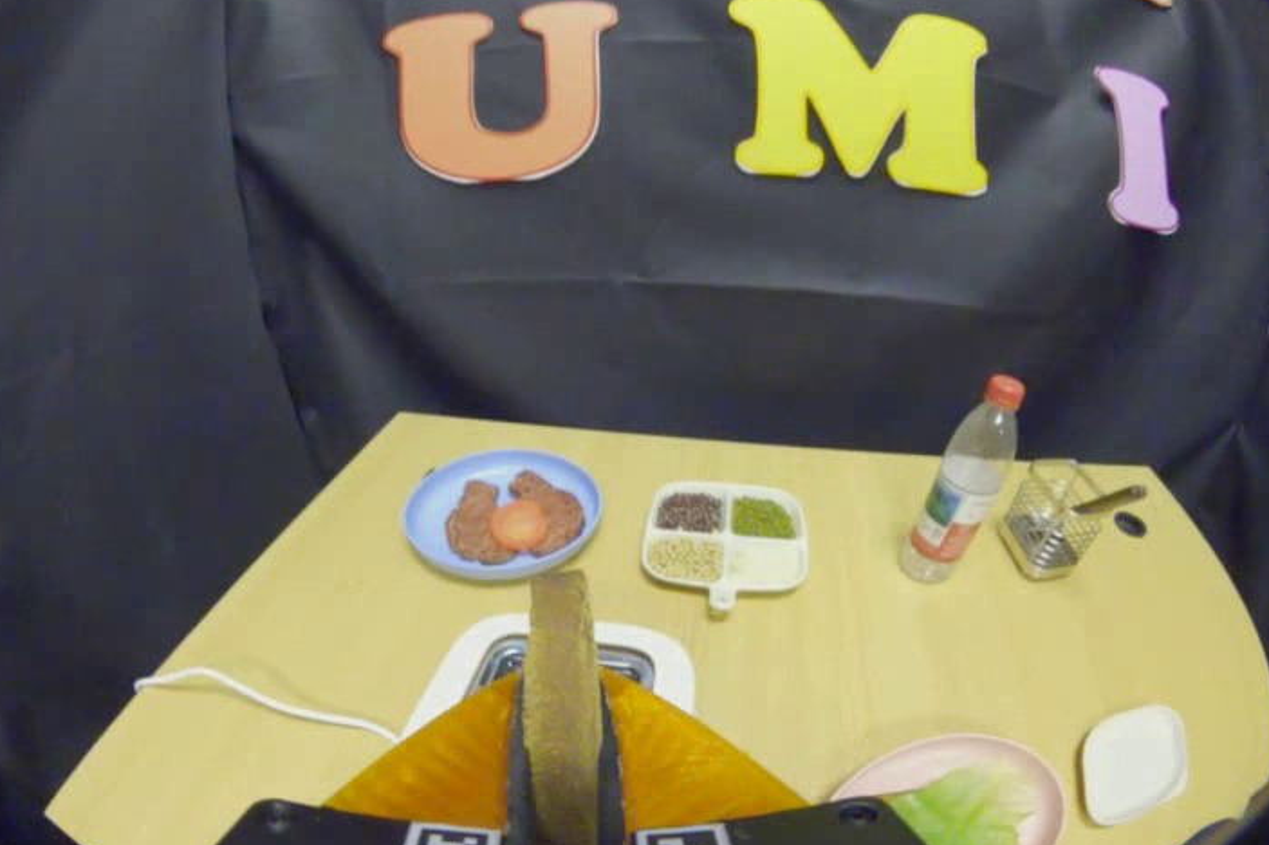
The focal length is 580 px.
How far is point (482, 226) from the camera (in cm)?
75.1
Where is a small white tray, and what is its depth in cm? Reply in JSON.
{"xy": [760, 562], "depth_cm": 51.2}
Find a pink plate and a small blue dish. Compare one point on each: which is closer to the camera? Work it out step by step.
Pink plate: at (930, 755), depth: about 28.3 cm
Small blue dish: at (497, 466), depth: about 67.0 cm
Depths: 28.3 < 67.0
Answer: pink plate
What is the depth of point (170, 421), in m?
0.67
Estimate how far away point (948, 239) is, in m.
0.65
